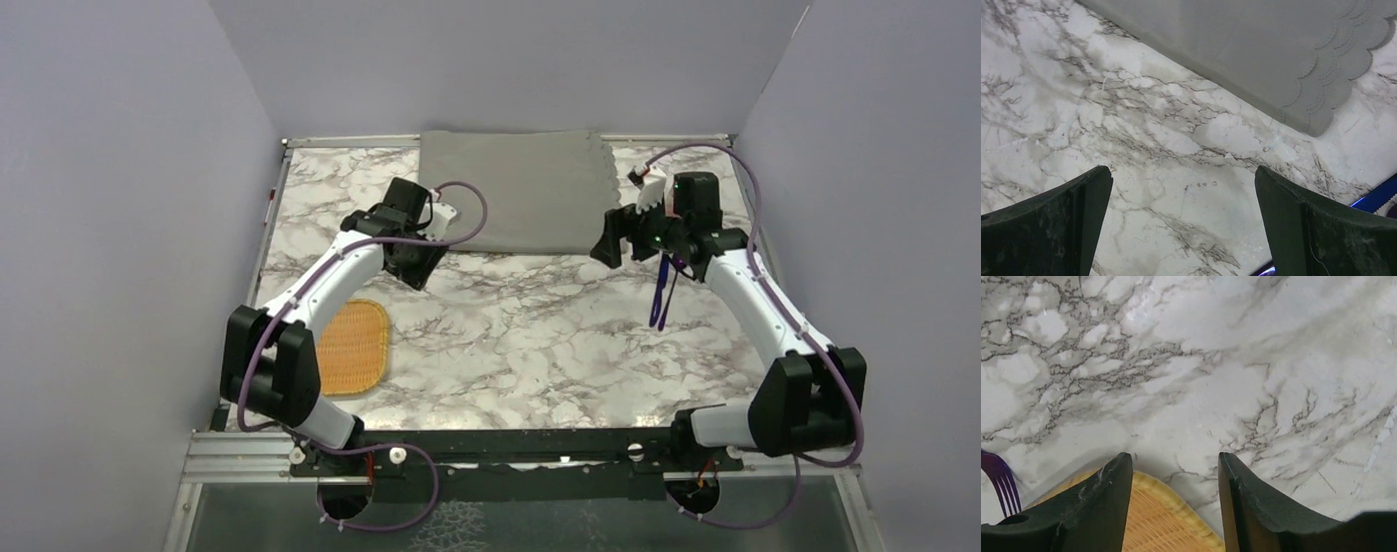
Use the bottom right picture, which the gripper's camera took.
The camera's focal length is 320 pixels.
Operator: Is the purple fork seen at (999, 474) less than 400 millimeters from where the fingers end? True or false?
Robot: True.
